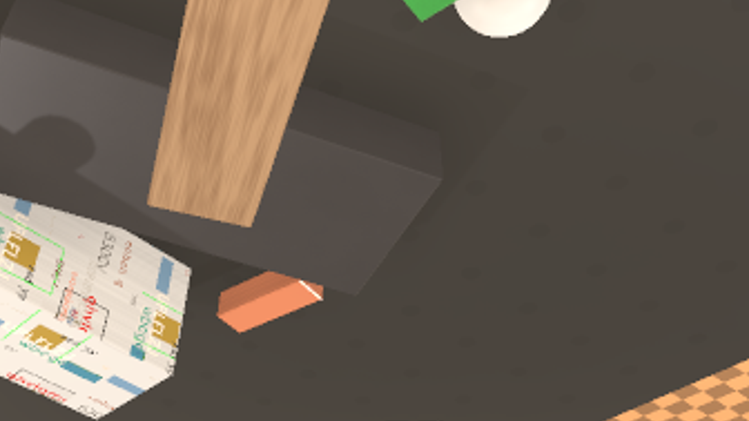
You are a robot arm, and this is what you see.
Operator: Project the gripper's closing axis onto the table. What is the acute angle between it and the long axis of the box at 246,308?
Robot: 36 deg.
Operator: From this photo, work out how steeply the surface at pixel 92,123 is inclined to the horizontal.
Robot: 0 deg.
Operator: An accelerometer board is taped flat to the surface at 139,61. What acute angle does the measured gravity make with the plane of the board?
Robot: 0 deg.
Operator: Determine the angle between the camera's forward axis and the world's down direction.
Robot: 47 deg.
